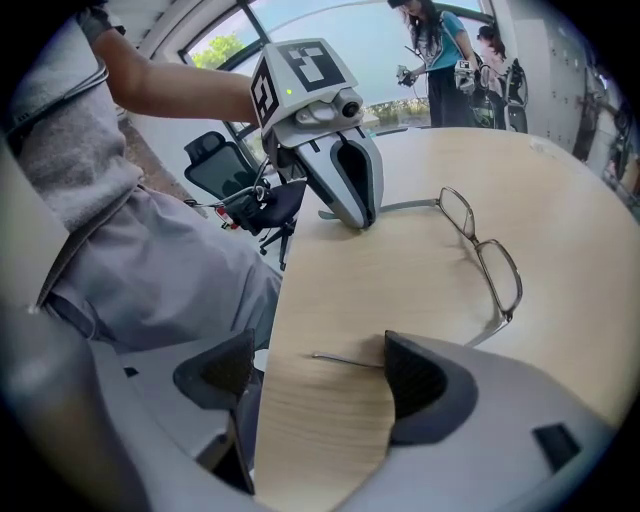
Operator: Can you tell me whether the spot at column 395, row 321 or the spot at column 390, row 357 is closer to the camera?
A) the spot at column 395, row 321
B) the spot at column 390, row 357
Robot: B)
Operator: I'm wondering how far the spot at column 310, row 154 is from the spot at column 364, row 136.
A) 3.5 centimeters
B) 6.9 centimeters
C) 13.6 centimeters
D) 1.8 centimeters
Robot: B)
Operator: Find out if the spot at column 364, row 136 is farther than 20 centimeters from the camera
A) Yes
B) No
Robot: B)
